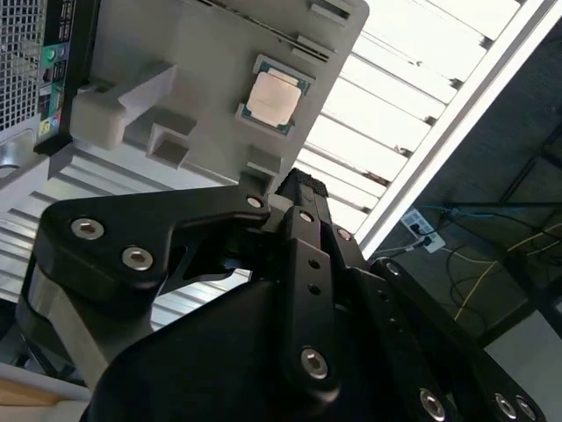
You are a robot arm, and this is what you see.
Quick one: depth of the spot at pixel (x=104, y=95)?
A) 12 cm B) 22 cm
=> B
Depth ordering question: the spot at pixel (x=559, y=243) in front of the spot at pixel (x=514, y=92) relative to the camera?
A) Yes B) No
=> B
Please determine whether the spot at pixel (x=506, y=317) is closer to the camera than the spot at pixel (x=553, y=74).
A) No B) Yes
=> A
what is distance of the spot at pixel (x=435, y=273) to the camera
A) 151 cm B) 70 cm C) 327 cm D) 708 cm
=> A
How far apart, point to point, are the spot at pixel (x=104, y=95) and the spot at pixel (x=435, y=273)?
A) 83 cm B) 23 cm C) 44 cm D) 156 cm
=> D
In three-dimensional space, how far apart are the spot at pixel (x=553, y=74) and the spot at pixel (x=506, y=317)?
A) 39 cm B) 110 cm C) 185 cm D) 66 cm
=> B
How far does the camera sit from the spot at pixel (x=214, y=351)?
A) 1 cm B) 7 cm C) 3 cm D) 2 cm
=> B
